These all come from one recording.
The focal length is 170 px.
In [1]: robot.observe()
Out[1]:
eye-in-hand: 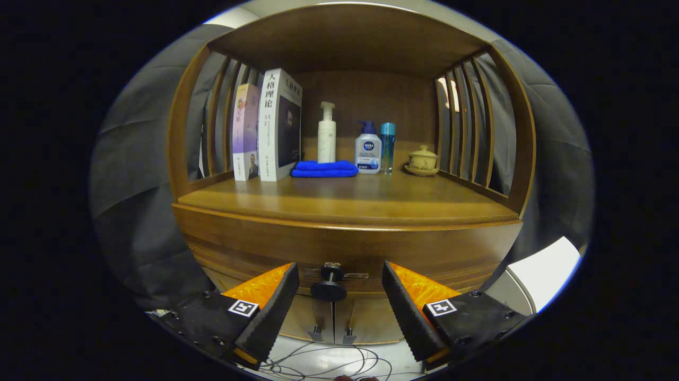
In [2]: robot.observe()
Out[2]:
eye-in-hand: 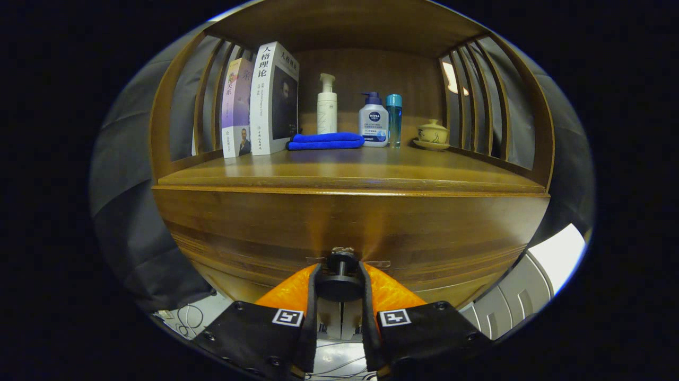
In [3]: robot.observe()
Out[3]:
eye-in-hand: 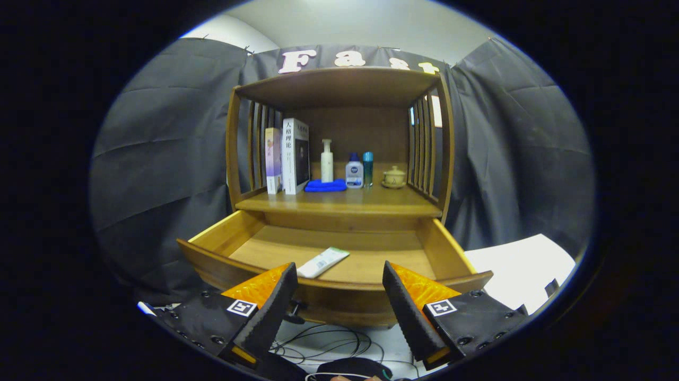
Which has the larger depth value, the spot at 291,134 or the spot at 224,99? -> spot at 224,99
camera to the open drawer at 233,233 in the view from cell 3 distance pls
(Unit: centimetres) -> 37.5
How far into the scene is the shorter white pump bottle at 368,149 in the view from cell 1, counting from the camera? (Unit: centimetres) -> 36.4
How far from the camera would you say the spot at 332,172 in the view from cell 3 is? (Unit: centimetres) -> 62.7
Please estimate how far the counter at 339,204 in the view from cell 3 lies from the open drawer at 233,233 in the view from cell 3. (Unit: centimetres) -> 29.1
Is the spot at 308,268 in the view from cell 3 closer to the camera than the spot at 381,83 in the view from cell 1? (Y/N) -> Y.
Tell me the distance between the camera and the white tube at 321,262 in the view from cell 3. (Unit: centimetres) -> 33.9
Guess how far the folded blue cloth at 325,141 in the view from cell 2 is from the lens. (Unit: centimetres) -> 28.7
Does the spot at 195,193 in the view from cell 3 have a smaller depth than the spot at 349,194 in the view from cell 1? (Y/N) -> N.
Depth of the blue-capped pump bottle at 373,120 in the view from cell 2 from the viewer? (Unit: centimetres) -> 30.9
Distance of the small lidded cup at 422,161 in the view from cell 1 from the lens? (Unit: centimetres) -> 36.8
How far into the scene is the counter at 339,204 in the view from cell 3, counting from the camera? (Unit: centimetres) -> 43.3
